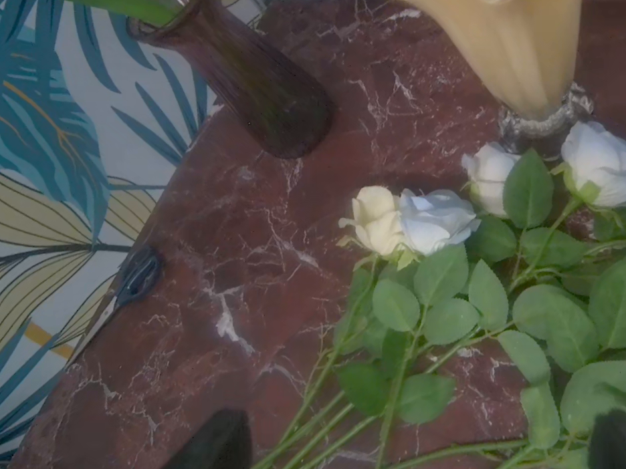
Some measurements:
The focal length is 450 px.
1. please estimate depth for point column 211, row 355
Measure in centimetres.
54.3 centimetres
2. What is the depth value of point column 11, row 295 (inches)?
26.9 inches
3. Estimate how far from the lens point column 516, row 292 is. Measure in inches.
14.2 inches
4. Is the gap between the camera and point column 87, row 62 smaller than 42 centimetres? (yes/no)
no
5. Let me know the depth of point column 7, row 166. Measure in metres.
0.639 metres
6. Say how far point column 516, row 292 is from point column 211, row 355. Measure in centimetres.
33.6 centimetres
